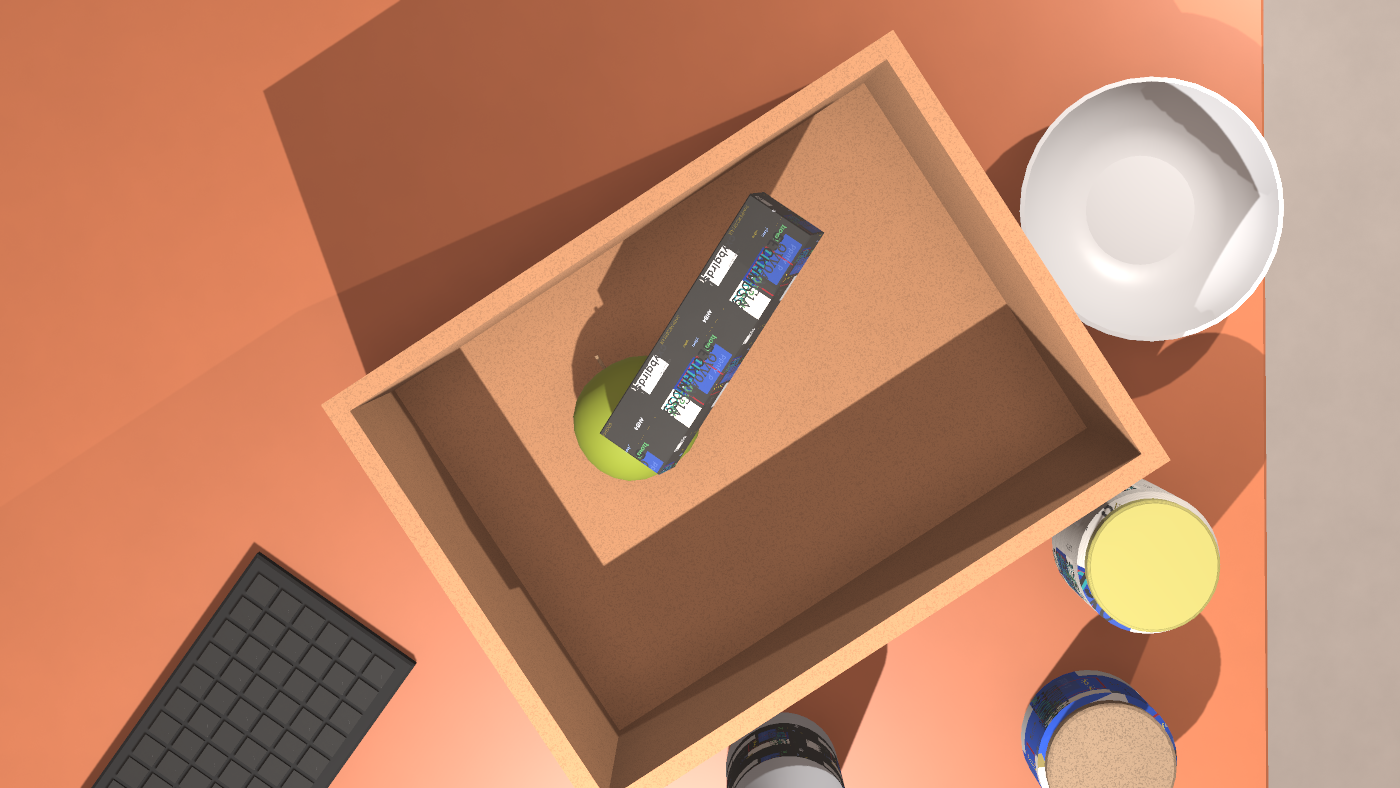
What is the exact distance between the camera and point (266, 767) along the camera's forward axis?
172.5 cm

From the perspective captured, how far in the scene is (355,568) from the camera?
1734 mm

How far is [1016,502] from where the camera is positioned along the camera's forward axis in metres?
1.62

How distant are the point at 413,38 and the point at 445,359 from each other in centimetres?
21.5

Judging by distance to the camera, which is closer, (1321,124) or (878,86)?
(878,86)

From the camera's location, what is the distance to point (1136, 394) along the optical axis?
67.96 inches

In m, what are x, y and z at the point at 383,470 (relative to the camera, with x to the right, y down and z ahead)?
(-0.186, 0.045, 1.510)

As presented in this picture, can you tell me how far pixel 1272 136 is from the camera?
2.64 m

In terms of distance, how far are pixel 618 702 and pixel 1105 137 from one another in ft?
1.64

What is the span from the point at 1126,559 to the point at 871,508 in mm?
205

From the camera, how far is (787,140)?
5.624 ft

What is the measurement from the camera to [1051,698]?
168.9cm

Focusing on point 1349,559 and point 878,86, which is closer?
point 878,86

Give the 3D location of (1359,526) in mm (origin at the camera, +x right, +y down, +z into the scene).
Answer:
(683, 137, 2659)

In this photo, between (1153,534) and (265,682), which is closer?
(1153,534)

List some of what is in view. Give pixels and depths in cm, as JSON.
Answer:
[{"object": "jar", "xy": [1141, 559], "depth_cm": 158.9}]

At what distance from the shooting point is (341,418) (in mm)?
1508

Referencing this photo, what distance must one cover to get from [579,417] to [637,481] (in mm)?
85
